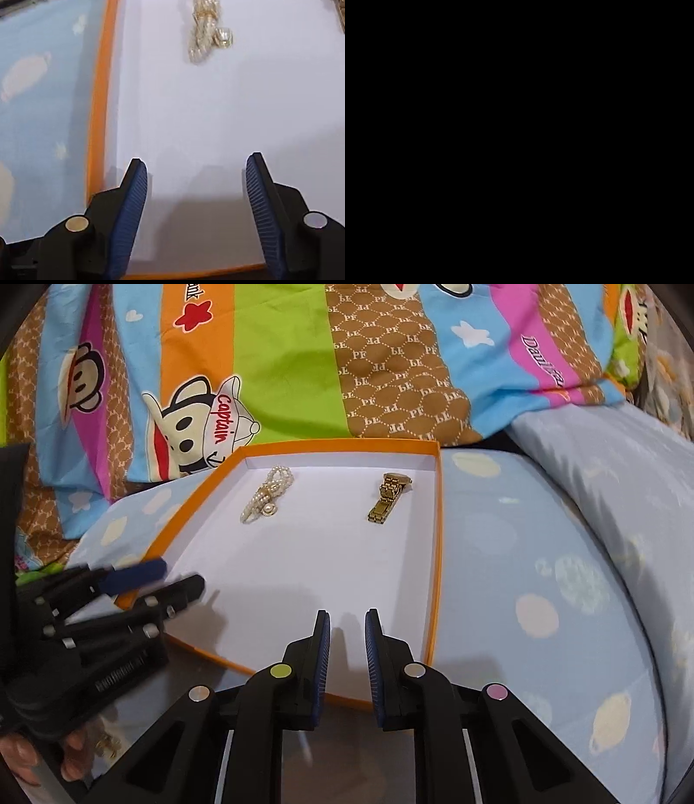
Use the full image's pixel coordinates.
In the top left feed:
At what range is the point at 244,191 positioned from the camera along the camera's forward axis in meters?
0.136

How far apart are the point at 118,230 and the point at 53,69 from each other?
139mm

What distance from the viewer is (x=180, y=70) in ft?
0.567

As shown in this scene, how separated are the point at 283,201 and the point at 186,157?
64 mm

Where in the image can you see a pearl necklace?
[205,24]

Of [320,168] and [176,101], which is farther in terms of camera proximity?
[176,101]

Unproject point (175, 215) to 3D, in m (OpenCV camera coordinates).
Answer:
(0.001, 0.034, 0.134)

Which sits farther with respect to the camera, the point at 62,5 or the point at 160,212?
the point at 62,5

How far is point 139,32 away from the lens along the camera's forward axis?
0.634ft

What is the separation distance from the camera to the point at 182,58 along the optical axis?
0.584 feet

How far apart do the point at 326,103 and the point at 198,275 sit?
11.1 centimetres

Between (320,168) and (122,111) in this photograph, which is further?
(122,111)

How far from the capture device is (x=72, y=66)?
0.185 metres

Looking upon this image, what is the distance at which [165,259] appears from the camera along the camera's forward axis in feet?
0.409

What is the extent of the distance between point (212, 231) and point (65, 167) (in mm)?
79

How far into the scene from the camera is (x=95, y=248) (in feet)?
0.251

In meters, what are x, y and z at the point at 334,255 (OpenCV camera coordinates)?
(0.039, 0.030, 0.065)

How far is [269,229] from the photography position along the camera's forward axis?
0.285 ft
